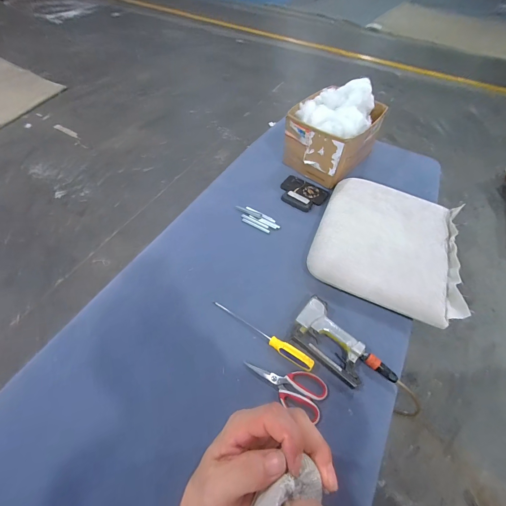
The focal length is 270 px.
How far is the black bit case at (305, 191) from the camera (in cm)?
95.2
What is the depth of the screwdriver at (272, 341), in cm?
65.6
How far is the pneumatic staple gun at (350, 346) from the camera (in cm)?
63.9
